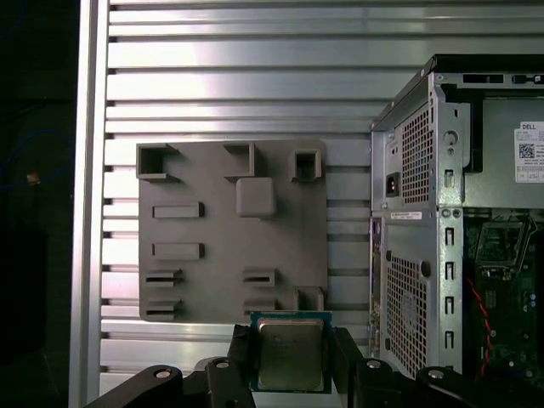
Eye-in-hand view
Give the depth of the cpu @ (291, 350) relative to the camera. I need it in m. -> Approximately 0.150 meters
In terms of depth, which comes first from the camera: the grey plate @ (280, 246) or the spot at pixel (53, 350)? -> The grey plate @ (280, 246)
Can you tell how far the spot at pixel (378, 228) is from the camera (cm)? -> Approximately 34.6 centimeters
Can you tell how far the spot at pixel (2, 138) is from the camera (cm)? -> Approximately 128.8 centimeters
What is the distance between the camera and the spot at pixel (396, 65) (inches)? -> Approximately 15.5 inches
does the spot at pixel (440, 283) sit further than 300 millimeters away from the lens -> No
